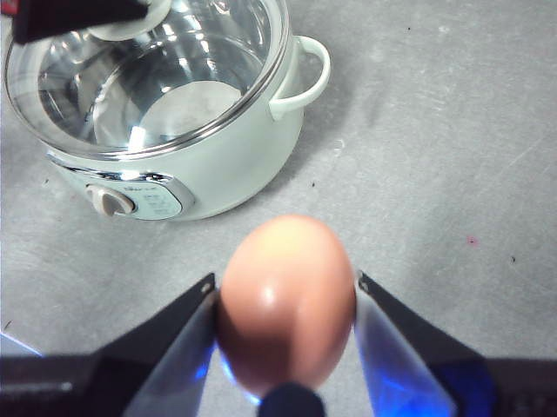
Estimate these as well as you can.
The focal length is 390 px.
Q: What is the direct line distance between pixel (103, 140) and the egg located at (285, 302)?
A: 0.367m
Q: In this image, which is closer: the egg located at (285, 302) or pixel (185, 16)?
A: The egg located at (285, 302)
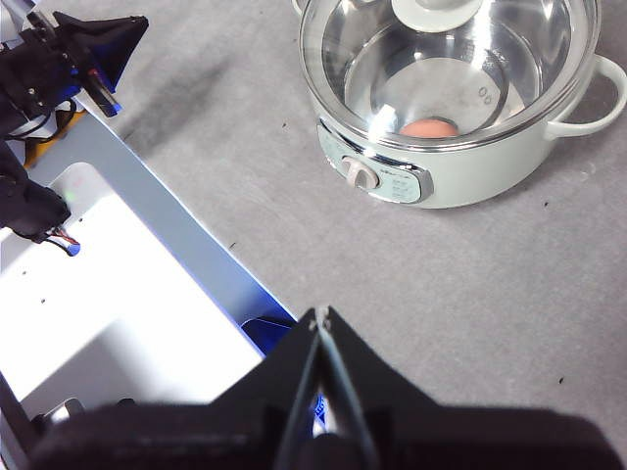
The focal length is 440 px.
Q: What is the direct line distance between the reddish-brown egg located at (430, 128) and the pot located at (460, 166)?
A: 0.112m
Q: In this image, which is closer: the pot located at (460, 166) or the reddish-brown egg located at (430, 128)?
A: The pot
